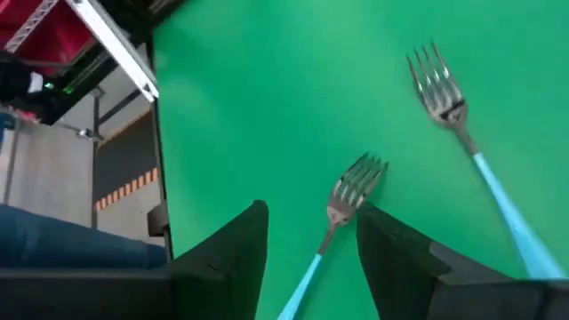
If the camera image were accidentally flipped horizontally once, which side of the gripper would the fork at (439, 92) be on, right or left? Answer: left
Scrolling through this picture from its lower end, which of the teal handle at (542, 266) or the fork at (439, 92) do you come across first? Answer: the teal handle
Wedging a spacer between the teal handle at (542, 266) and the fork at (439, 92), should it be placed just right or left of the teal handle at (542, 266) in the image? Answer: left
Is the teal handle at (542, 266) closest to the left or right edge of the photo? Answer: right
